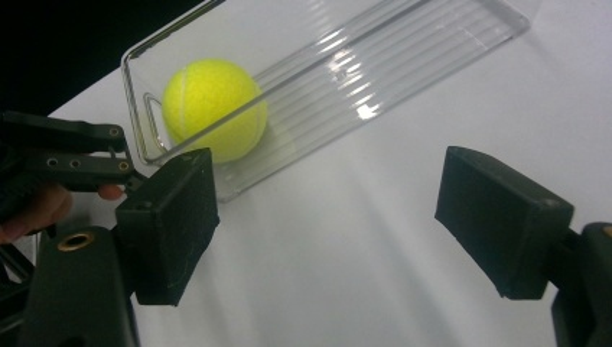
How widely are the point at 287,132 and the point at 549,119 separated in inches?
6.56

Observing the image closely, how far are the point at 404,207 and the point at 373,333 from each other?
73 mm

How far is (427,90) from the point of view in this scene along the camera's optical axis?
0.716ft

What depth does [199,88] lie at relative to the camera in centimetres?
18.7

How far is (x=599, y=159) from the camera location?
170 mm

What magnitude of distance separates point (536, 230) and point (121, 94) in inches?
13.64

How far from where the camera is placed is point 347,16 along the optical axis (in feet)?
0.875

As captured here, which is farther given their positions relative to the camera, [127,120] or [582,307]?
[127,120]

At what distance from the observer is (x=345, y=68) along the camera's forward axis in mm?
244

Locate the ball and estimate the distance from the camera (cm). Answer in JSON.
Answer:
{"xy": [214, 107], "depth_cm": 18.6}

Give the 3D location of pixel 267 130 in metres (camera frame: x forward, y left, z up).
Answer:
(0.242, 0.029, 0.032)

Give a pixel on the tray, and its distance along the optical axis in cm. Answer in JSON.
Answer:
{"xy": [404, 65], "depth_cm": 22.9}

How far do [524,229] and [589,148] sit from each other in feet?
0.505

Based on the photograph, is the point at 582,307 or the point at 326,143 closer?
the point at 582,307

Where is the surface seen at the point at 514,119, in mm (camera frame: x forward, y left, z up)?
(193, -129, 33)

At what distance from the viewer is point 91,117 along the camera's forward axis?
1.011 ft

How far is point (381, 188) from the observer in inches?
7.83

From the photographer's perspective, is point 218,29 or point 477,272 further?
point 218,29

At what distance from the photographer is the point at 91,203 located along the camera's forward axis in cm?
26.8
